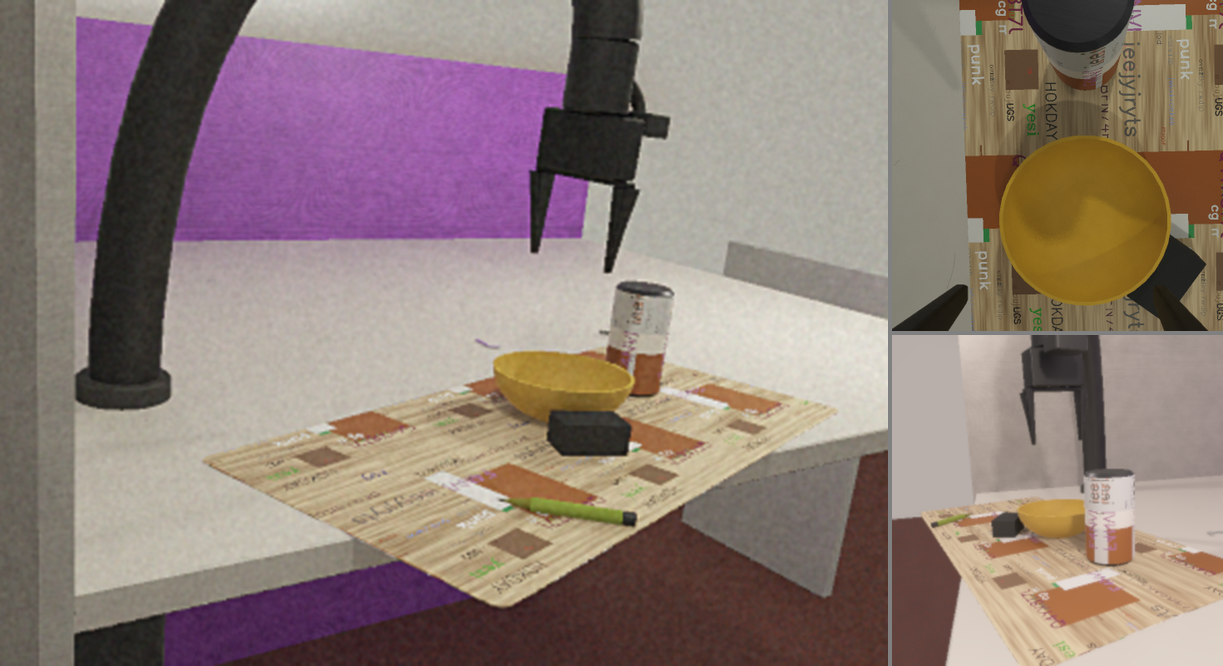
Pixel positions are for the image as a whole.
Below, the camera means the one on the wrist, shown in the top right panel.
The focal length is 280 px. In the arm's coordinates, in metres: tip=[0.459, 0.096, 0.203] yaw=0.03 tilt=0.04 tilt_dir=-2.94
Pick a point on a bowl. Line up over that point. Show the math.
Bowl: pixel (1085, 220)
Spot straight below the gripper: (1080, 212)
Gap right in the image ≈ 0.005 m
Gap up in the image ≈ -0.008 m
Image right, in the arm's axes = (cos(yaw), sin(yaw)) = (cos(0.03), sin(0.03)) = (1.000, 0.030)
Image up, in the arm's axes = (-sin(yaw), cos(yaw)) = (-0.030, 1.000)
Move = gap right × image right + gap up × image up = 0.005 × (1.000, 0.030) + (-0.008) × (-0.030, 1.000) = (0.005, -0.008) m
New position = tip + move = (0.459, 0.096) + (0.005, -0.008) = (0.464, 0.088) m
Distance to move = √(0.005² + (-0.008)²) = 0.009 m
Lined up already (within 0.02 m)? 0.009 < 0.02, so yes
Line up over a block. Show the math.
Block: pixel (1170, 274)
Spot straight below the gripper: (1080, 212)
Gap right in the image ≈ 0.084 m
Gap up in the image ≈ -0.050 m
Image right, in the arm's axes = (cos(yaw), sin(yaw)) = (cos(0.03), sin(0.03)) = (1.000, 0.030)
Image up, in the arm's axes = (-sin(yaw), cos(yaw)) = (-0.030, 1.000)
Move = gap right × image right + gap up × image up = 0.084 × (1.000, 0.030) + (-0.050) × (-0.030, 1.000) = (0.086, -0.047) m
New position = tip + move = (0.459, 0.096) + (0.086, -0.047) = (0.545, 0.049) m
Distance to move = √(0.086² + (-0.047)²) = 0.098 m
Lined up already (within 0.02 m)? 0.098 ≥ 0.02, so no
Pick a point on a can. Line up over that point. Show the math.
Can: pixel (1079, 14)
Spot straight below the gripper: (1080, 212)
Gap right in the image ≈ 0.004 m
Gap up in the image ≈ 0.141 m
Image right, in the arm's axes = (cos(yaw), sin(yaw)) = (cos(0.03), sin(0.03)) = (1.000, 0.030)
Image up, in the arm's axes = (-sin(yaw), cos(yaw)) = (-0.030, 1.000)
Move = gap right × image right + gap up × image up = 0.004 × (1.000, 0.030) + 0.141 × (-0.030, 1.000) = (0.000, 0.141) m
New position = tip + move = (0.459, 0.096) + (0.000, 0.141) = (0.459, 0.237) m
Distance to move = √(0.000² + 0.141²) = 0.141 m
Lined up already (within 0.02 m)? 0.141 ≥ 0.02, so no
